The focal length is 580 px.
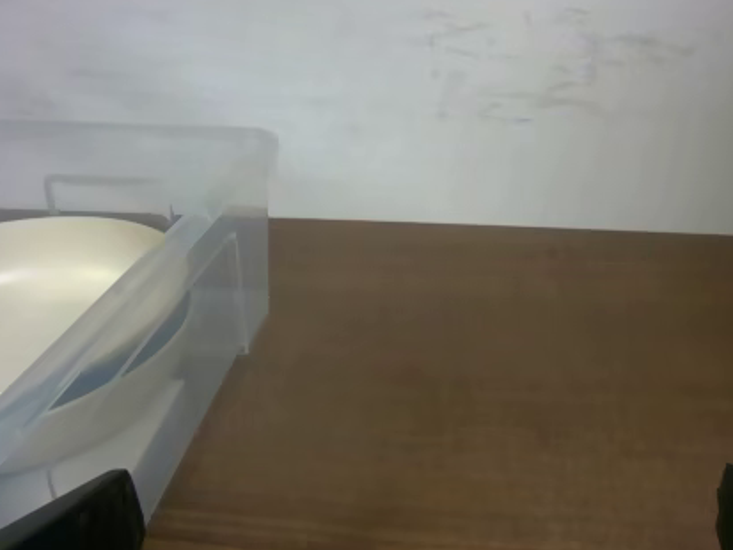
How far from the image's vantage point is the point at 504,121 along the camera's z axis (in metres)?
0.56

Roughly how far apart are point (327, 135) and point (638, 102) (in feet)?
1.00

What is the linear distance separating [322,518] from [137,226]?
0.25 meters

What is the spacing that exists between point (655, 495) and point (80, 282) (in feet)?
1.29

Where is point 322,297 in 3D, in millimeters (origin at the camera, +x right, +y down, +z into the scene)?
(-35, 19, 482)

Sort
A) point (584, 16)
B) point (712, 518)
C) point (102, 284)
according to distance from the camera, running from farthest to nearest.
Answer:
point (584, 16) > point (102, 284) > point (712, 518)

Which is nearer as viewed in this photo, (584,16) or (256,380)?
(256,380)

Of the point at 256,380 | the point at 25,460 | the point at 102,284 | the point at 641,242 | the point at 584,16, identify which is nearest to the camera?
the point at 25,460

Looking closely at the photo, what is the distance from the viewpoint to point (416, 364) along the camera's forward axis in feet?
1.31

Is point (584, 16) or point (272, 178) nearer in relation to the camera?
point (584, 16)

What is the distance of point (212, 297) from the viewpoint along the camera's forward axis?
33.6 cm

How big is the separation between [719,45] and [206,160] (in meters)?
0.46

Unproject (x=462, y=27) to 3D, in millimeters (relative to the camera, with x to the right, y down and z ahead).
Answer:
(89, -226, 525)

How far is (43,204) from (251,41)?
0.771 feet

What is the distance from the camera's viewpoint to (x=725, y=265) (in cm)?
52.4

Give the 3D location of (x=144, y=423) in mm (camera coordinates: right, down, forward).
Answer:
(-106, 72, 286)

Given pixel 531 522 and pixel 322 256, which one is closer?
pixel 531 522

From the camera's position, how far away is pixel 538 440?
331mm

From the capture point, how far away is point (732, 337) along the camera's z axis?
417mm

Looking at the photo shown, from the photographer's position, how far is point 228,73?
1.883 feet

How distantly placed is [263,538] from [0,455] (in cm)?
14.5

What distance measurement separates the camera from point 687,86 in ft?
1.72

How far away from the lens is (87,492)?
0.09 meters
